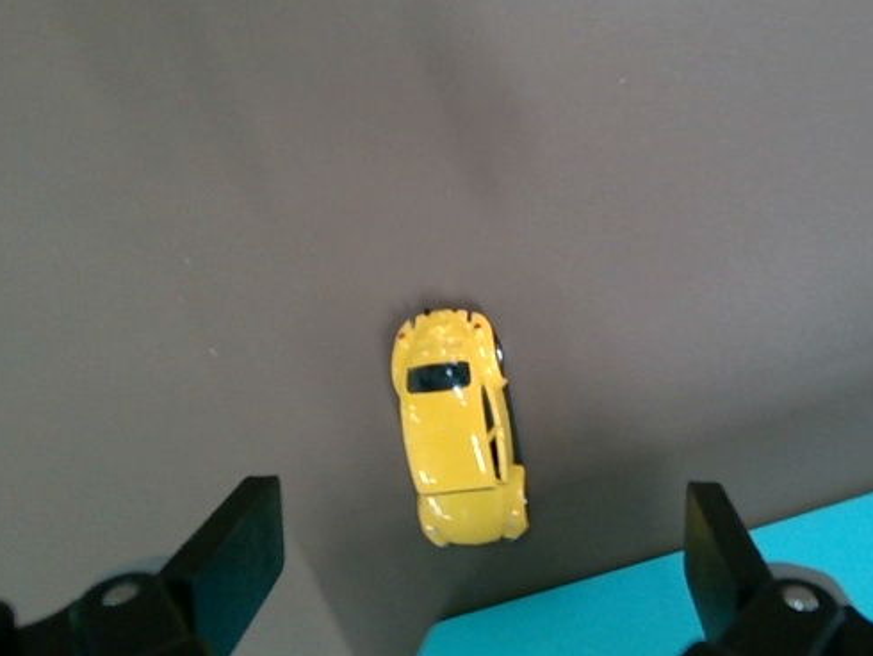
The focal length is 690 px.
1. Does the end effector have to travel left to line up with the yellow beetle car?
yes
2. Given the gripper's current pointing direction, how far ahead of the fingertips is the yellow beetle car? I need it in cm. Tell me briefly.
Approx. 11.2cm.
